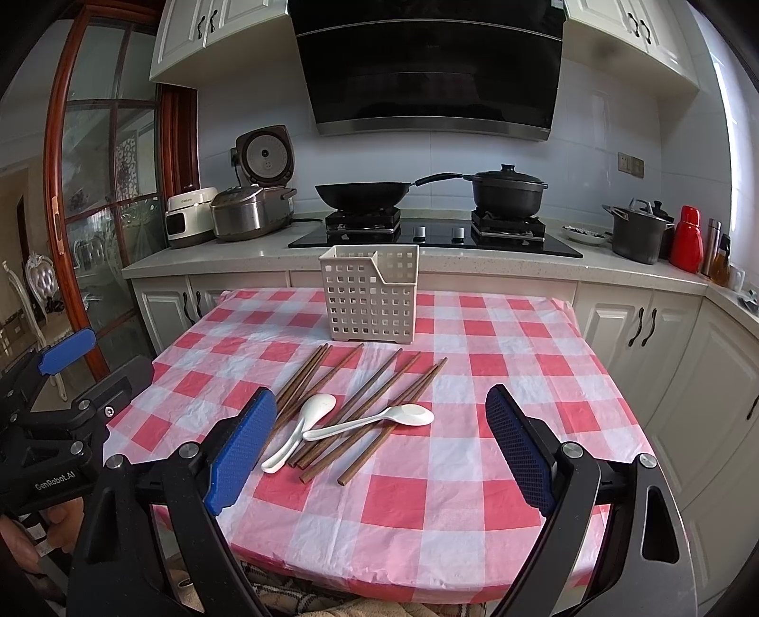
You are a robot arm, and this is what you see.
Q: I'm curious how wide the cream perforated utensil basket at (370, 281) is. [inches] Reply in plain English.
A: The physical width of the cream perforated utensil basket at (370, 281) comes out to 5.6 inches.
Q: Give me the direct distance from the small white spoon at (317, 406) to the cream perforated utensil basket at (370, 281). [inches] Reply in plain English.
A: The distance of the small white spoon at (317, 406) from the cream perforated utensil basket at (370, 281) is about 7.9 inches.
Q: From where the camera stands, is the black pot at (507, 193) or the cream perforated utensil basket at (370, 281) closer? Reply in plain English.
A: The nearer to the camera, of the black pot at (507, 193) and the cream perforated utensil basket at (370, 281), is the cream perforated utensil basket.
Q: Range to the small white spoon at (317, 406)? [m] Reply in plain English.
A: Relative to the camera, the small white spoon at (317, 406) sits at a depth of 0.340 meters.
